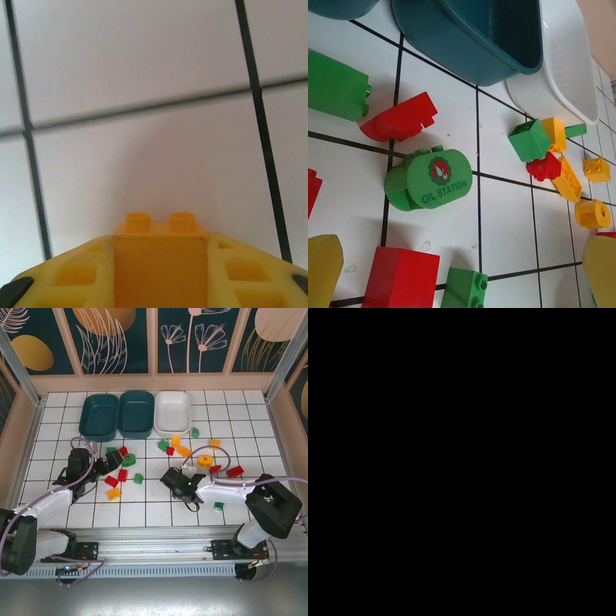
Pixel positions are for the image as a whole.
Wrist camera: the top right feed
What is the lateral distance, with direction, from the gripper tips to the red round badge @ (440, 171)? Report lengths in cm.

1.5 cm to the left

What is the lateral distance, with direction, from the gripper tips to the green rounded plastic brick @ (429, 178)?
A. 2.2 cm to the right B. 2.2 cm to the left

B.

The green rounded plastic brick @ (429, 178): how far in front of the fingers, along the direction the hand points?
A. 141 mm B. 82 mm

B.

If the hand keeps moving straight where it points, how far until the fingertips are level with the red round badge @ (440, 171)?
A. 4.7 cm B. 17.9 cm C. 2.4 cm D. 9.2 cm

D.

